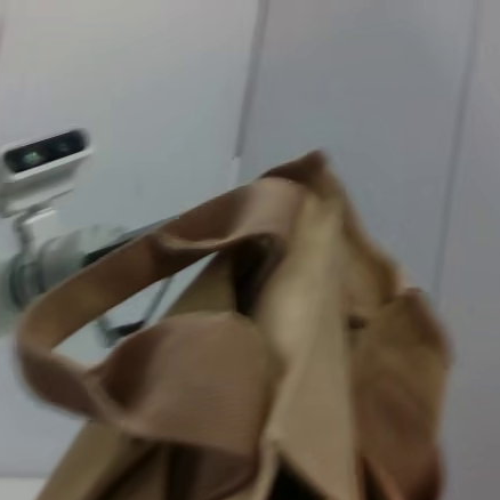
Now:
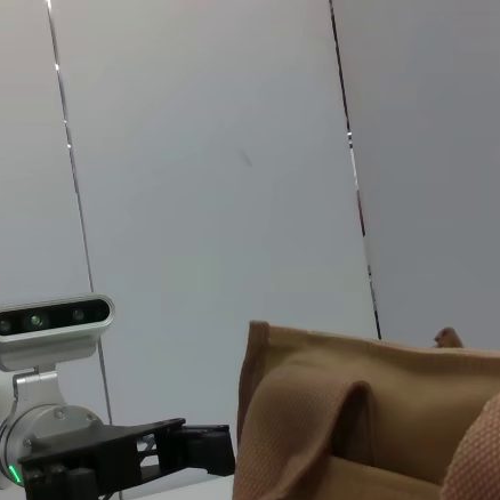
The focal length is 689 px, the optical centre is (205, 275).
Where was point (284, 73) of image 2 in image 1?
[198, 121]
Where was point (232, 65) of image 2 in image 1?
[157, 96]
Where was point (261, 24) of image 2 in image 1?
[192, 72]
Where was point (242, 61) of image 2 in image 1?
[167, 96]
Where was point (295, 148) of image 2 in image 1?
[186, 189]
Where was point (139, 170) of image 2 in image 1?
hidden
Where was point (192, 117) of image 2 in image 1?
[107, 126]
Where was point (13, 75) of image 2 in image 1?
out of view
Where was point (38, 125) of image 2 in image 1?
out of view
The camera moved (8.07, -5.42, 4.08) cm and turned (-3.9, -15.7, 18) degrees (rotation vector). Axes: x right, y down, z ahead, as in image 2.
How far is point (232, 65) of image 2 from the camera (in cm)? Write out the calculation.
Same point in image 1: (157, 96)
Lens distortion: small
Corrected for the turn = (157, 96) rotated by (3.9, 15.7, -18) degrees = (283, 38)
Parallax in x = 283 - 232 = 51 px
Pixels from centre = 283 - 205 = 78 px
Depth = (focal length · move right - pixels from centre · move ahead) / parallax = (689 · 8.07 - 78 · 4.08) / 51 = (5560.23 - 318.24) / 51 = 5241.99 / 51 = 102.8 cm
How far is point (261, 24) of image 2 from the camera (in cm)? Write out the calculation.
Same point in image 1: (192, 72)
Lens distortion: small
Corrected for the turn = (192, 72) rotated by (3.9, 15.7, -18) degrees = (310, 0)
Parallax in x = 310 - 261 = 49 px
Pixels from centre = 310 - 205 = 105 px
Depth = (focal length · move right - pixels from centre · move ahead) / parallax = (689 · 8.07 - 105 · 4.08) / 49 = (5560.23 - 428.4) / 49 = 5131.83 / 49 = 104.7 cm
